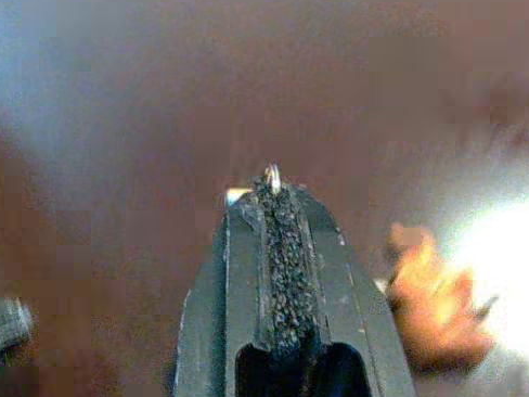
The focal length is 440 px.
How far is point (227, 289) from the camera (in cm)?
7.2
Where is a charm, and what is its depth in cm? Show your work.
Location: (435, 297)
Opposite edges: (412, 228), (458, 370)
Apparent size = √((458 - 412)² + (370 - 228)²) = 149 px
Real size ≈ 4.1 cm
Depth = focal length × real size / apparent size = 440 × 4.1 / 149 = 12.1 cm
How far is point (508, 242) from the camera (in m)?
0.127
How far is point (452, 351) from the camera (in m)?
0.111
